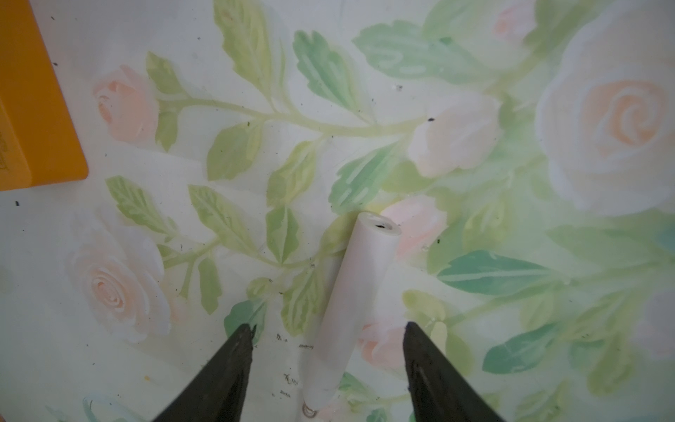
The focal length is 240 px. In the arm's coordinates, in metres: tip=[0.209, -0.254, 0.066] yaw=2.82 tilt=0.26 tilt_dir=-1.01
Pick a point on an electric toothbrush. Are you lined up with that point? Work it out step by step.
Electric toothbrush: at (359, 285)
Spot straight below the gripper: (344, 279)
Offset right in the picture ≈ 0.009 m
Offset up in the picture ≈ -0.001 m
Picture right, in the arm's axes = (cos(yaw), sin(yaw)) = (cos(2.82), sin(2.82)) = (-0.949, 0.316)
Picture up, in the arm's axes = (-sin(yaw), cos(yaw)) = (-0.316, -0.949)
Move = offset right · picture right + offset up · picture up = 0.009 · (-0.949, 0.316) + (-0.001) · (-0.316, -0.949) = (-0.008, 0.004) m
Target = tip + move = (0.209, -0.254) + (-0.008, 0.004) = (0.201, -0.250) m
Length of the move = √((-0.008)² + 0.004²) = 0.009 m
Lined up (within 0.02 m)? 0.009 < 0.02, so yes
